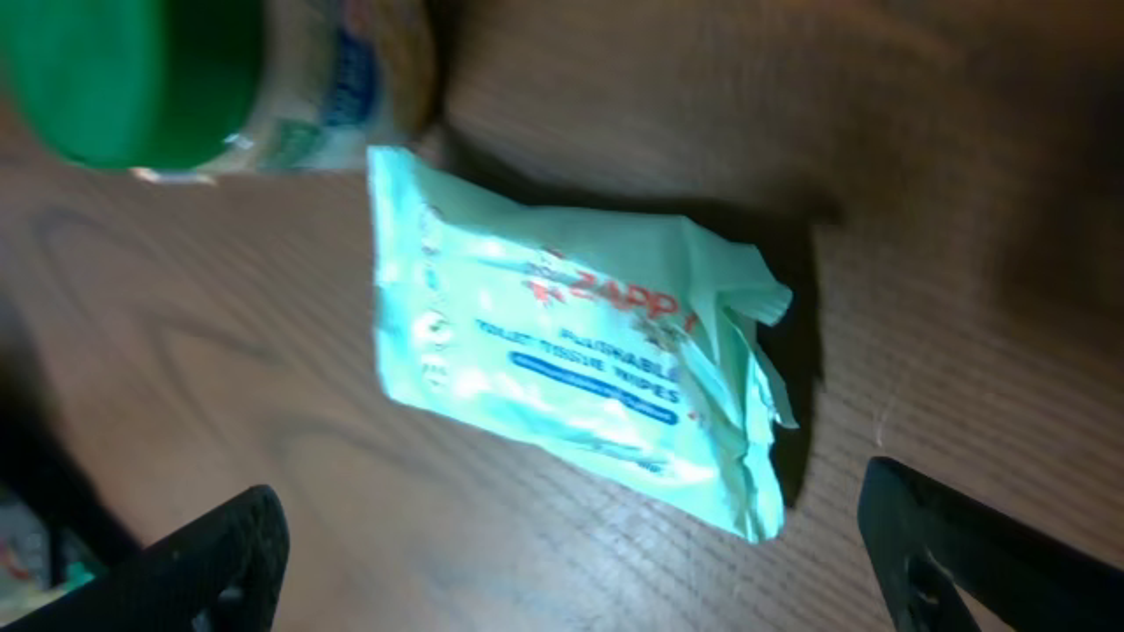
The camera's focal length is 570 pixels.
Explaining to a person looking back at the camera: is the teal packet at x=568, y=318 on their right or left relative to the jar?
left
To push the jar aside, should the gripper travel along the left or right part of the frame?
left
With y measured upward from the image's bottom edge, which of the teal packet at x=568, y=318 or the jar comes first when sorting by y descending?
the jar
